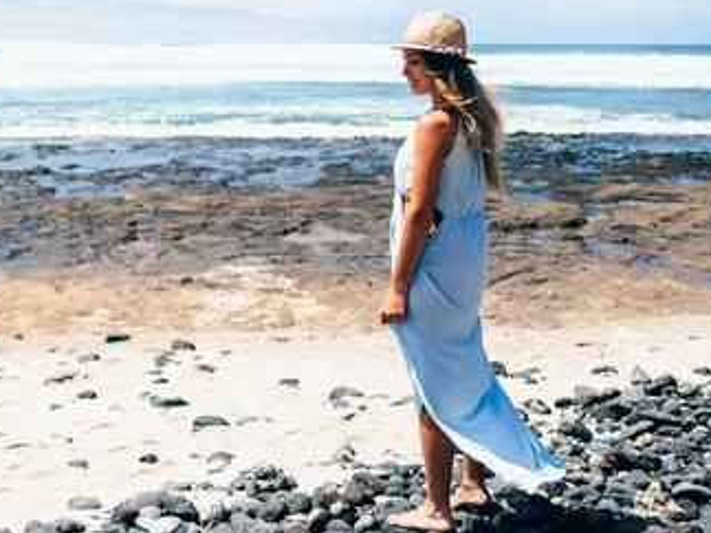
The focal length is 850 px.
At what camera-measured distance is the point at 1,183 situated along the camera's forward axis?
13.5 meters

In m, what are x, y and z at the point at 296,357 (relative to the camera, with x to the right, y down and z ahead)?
(-0.44, 0.66, 6.27)

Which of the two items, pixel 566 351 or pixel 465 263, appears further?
pixel 566 351

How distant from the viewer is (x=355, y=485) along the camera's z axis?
4056 millimetres

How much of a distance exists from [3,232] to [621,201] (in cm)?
894

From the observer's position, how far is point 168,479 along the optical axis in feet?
14.0

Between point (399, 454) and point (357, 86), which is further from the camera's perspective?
point (357, 86)

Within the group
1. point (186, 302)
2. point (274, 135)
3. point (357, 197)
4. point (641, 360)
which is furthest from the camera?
point (274, 135)

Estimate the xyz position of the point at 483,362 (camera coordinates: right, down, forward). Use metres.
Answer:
(0.52, 0.40, 3.71)

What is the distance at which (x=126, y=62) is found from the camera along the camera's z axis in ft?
171

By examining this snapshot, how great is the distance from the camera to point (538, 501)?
4.08 m

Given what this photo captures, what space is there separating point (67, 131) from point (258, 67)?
100 feet

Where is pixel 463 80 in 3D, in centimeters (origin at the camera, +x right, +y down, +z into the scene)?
(41, -72, 332)

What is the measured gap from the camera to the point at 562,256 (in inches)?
387

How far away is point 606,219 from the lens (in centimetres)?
1198

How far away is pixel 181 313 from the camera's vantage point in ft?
24.6

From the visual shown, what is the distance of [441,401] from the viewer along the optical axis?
3.61 m

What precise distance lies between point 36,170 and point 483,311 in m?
10.2

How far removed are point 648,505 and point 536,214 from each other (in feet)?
26.9

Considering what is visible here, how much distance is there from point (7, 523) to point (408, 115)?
2375 centimetres

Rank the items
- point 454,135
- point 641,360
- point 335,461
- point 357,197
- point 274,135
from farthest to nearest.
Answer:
point 274,135
point 357,197
point 641,360
point 335,461
point 454,135

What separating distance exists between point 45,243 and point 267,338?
424 centimetres

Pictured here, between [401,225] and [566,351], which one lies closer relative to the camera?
[401,225]
